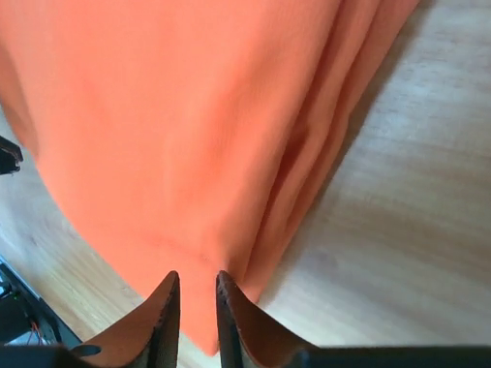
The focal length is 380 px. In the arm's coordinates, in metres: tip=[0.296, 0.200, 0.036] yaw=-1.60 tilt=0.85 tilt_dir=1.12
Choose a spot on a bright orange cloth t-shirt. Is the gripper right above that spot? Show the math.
Bright orange cloth t-shirt: pixel (180, 123)
Spot straight below the gripper: (221, 268)
Error right in the image ≈ -0.029 m
Error up in the image ≈ 0.054 m
Image right, in the arm's axes = (cos(yaw), sin(yaw)) = (cos(-1.60), sin(-1.60)) = (-0.029, -1.000)
Image up, in the arm's axes = (-sin(yaw), cos(yaw)) = (1.000, -0.029)
Move = error right · image right + error up · image up = -0.029 · (-0.029, -1.000) + 0.054 · (1.000, -0.029) = (0.055, 0.027) m
Goal = tip + move = (0.296, 0.200) + (0.055, 0.027) = (0.351, 0.227) m
Length of the move = √(0.055² + 0.027²) = 0.061 m
Lined up (within 0.02 m)? 0.061 ≥ 0.02, so no
